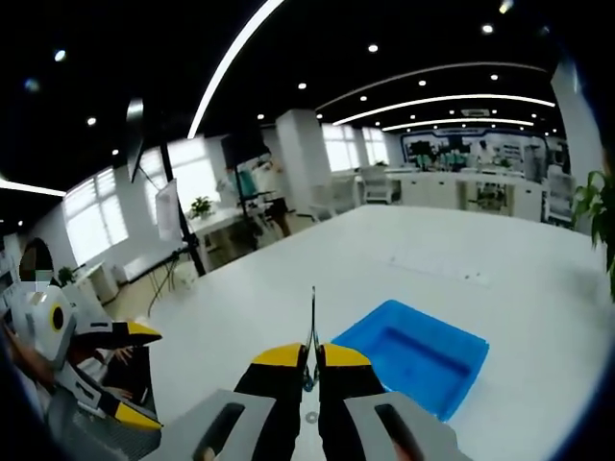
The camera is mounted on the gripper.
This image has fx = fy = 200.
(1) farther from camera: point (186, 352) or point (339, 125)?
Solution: point (339, 125)
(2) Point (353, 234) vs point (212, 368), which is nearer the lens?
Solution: point (212, 368)
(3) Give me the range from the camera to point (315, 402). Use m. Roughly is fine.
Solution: 0.19
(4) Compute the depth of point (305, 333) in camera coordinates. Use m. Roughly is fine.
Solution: 0.32
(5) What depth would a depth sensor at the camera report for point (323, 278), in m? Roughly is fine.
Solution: 0.48
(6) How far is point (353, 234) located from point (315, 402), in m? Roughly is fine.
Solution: 0.59
